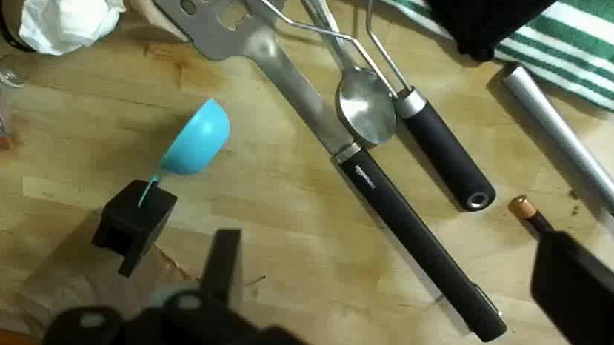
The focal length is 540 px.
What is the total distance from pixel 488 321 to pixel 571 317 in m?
0.380

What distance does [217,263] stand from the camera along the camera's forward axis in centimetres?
13.3

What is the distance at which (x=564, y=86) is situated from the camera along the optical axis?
0.440 metres

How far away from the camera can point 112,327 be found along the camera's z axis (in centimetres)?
10.3

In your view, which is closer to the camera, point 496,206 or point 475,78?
point 475,78

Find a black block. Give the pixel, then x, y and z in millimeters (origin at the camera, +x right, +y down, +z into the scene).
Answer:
(135, 217), at (-139, 36, 433)

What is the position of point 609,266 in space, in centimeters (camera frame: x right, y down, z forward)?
(27.3, 8.5, 50.2)

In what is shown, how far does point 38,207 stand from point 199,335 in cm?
49.6

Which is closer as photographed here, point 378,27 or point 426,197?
point 378,27

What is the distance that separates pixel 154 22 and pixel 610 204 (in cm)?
40.1

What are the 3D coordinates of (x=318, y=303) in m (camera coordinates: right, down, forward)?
(0.012, 0.133, 0.548)

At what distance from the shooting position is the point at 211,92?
1.541 ft

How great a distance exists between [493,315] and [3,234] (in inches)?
19.29

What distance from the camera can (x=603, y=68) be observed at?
0.432m

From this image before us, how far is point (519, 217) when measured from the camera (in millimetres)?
486

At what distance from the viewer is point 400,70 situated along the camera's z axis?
1.478ft

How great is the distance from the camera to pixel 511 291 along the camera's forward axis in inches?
20.56

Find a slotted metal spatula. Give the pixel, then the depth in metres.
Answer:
(398, 220), 0.482 metres

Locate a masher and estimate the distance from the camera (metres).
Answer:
[441, 146], 0.456 metres

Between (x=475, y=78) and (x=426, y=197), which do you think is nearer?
(x=475, y=78)
